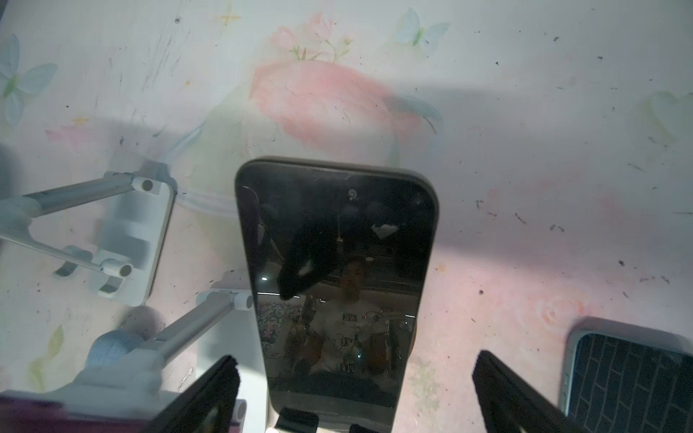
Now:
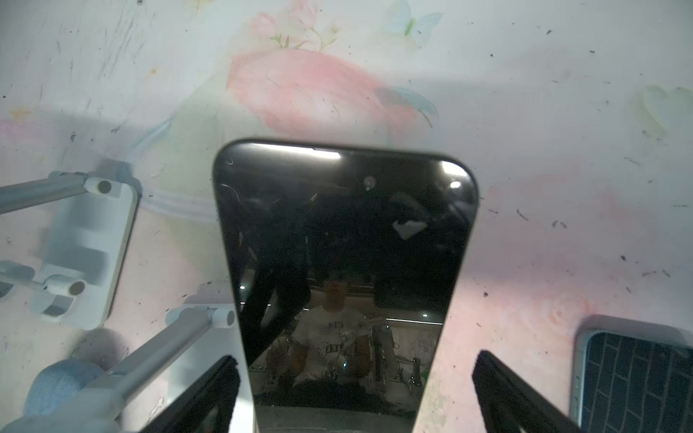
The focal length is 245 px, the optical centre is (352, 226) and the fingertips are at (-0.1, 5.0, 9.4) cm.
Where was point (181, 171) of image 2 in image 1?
[210, 171]
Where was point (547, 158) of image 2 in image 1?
[548, 163]
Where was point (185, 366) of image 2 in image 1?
[210, 341]
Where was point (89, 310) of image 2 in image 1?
[134, 290]
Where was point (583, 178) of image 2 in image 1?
[584, 184]
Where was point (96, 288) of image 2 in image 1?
[139, 272]
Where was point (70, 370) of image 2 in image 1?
[120, 339]
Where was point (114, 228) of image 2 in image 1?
[154, 221]
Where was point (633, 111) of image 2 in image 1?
[640, 117]
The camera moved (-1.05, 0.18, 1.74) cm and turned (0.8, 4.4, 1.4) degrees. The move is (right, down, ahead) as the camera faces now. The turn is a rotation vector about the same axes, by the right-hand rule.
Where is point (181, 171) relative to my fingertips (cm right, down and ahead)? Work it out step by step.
Match in image 1: (210, 171)
Lens distortion: small
With the camera's turn undone = (210, 171) rotated by (-0.8, -4.4, -1.4) degrees = (183, 176)
Shift in y = 176 - 171 = 5 px, too small to triangulate
Estimated depth: about 20.7 cm
Right of the camera: about -14.5 cm
Down from the camera: about -4.4 cm
From the fingertips = (right, down, depth) - fingertips = (-14.5, -4.4, 20.7) - (-0.1, 5.0, 9.4) = (-14.4, -9.4, 11.3) cm
Between the fingers? no
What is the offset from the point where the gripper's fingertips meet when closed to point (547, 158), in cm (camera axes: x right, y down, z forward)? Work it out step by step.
Match in image 1: (548, 163)
Lens distortion: small
With the camera's turn undone = (548, 163) rotated by (-0.8, -4.4, -1.4) degrees = (517, 166)
Shift in x = 517 - 547 = -30 px
Pixels from centre = 517 - 352 = 165 px
Depth = (focal length * move right - pixels from centre * move ahead) / shift = (245 * (-1.05) - 165 * 1.74) / (-30) = (-257.25 - 287.1) / (-30) = -544.35 / (-30) = 18.1 cm
Right of the camera: about 14.4 cm
Down from the camera: about -4.8 cm
From the fingertips = (right, down, depth) - fingertips = (14.4, -4.8, 18.1) - (-0.1, 5.0, 9.4) = (14.5, -9.8, 8.7) cm
Between the fingers? no
